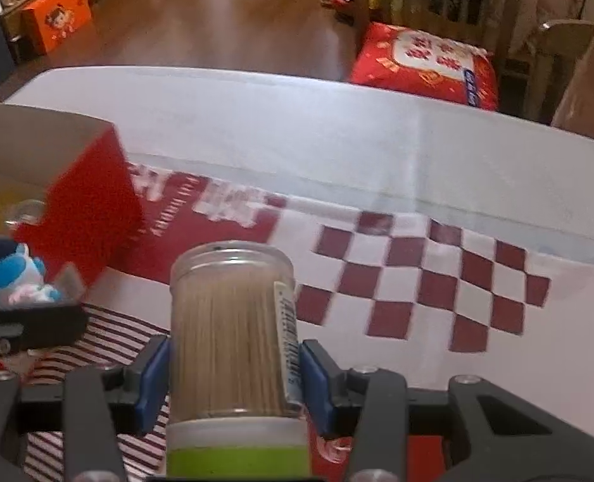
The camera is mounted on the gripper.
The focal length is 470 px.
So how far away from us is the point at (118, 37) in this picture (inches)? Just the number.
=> 92.6
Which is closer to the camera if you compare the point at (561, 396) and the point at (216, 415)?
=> point at (216, 415)
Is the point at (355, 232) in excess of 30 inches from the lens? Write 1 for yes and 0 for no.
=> 0
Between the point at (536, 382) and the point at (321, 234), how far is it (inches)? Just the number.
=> 8.7
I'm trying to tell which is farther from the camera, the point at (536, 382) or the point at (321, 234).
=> point at (321, 234)
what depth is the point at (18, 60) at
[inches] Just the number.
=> 86.5
